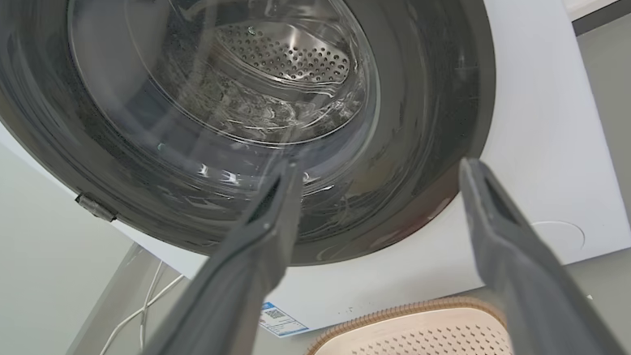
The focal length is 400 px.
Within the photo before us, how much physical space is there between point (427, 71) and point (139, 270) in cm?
141.2

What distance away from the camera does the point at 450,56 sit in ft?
1.005

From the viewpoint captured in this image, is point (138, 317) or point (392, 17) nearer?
point (392, 17)

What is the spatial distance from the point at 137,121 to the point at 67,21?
127 mm

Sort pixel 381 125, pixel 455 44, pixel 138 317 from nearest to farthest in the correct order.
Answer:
pixel 455 44 → pixel 381 125 → pixel 138 317

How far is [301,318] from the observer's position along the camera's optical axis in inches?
29.00

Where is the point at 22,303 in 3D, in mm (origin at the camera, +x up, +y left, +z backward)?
(-356, 828, -1271)

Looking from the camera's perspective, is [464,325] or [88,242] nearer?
[464,325]

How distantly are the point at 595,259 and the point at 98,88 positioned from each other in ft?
2.170

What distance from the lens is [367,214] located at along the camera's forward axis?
1.523ft

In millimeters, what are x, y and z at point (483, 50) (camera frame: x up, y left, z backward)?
(99, -130, -292)

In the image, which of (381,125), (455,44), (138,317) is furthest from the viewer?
(138,317)

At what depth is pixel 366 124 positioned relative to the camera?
428 mm

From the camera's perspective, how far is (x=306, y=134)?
504 millimetres

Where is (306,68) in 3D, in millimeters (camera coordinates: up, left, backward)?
(123, 11, -451)

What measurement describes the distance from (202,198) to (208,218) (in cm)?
2.7

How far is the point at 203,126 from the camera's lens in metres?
0.521

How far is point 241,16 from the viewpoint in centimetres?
41.6

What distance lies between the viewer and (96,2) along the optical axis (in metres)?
0.393

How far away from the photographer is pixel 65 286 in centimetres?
135.2

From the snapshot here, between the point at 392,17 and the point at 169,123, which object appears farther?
the point at 169,123

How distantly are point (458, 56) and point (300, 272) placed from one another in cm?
42.2

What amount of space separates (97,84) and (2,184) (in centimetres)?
104.0
